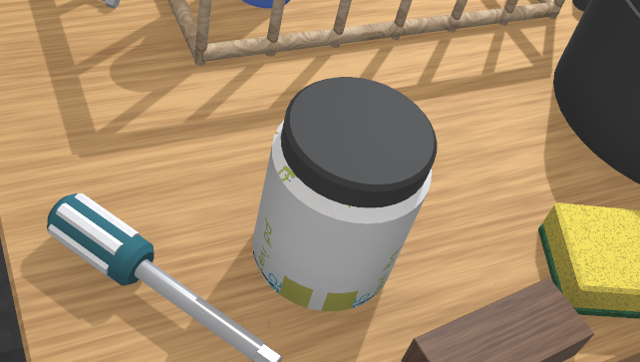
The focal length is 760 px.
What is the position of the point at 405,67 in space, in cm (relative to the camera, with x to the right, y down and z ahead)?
(5.8, -7.8, 51.6)

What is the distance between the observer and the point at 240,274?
385 mm

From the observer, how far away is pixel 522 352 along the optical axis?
0.36 metres

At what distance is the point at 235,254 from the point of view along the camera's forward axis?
392 millimetres

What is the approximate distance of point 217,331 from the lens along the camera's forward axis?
34.6 cm

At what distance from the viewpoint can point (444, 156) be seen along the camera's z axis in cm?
46.7

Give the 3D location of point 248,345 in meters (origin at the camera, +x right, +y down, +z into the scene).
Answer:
(-0.032, 0.074, 0.342)

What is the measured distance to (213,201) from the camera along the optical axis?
1.351 feet

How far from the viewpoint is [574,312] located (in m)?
0.38

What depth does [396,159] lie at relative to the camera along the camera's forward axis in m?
0.32

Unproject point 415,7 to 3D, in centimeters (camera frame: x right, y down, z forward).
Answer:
(7.1, -13.0, 56.3)

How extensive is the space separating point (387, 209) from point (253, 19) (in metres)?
0.24

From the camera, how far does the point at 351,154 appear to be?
12.47 inches
